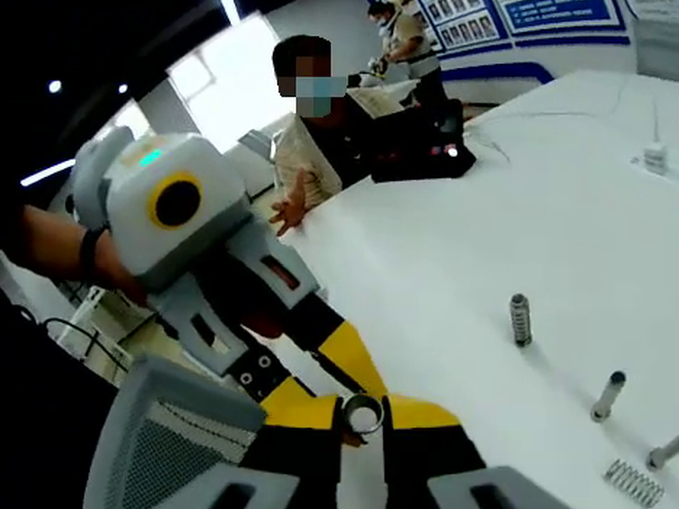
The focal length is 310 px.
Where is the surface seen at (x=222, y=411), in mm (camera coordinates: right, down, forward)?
(-124, 161, 270)

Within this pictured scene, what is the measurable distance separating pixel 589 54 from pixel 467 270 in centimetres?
235.4

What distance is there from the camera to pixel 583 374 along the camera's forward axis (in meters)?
0.166

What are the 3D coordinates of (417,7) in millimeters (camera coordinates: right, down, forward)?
(849, -2938, 2657)

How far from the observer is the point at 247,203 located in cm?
16.1

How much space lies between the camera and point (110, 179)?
0.108m

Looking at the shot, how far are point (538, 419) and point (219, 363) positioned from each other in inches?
8.51

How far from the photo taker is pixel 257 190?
14.601 feet

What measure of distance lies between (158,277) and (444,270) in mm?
299

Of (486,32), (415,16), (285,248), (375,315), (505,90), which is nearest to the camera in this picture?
(285,248)

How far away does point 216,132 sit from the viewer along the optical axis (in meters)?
3.948

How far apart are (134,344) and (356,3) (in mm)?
5510

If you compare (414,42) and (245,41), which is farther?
(245,41)

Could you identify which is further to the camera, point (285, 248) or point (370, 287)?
point (370, 287)

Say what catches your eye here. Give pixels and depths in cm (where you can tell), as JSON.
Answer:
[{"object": "loose spring", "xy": [633, 480]}, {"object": "fitted spring", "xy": [520, 316], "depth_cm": 19.7}]

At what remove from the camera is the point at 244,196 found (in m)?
0.155

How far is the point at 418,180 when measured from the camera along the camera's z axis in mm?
560

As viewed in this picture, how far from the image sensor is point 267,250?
161 mm
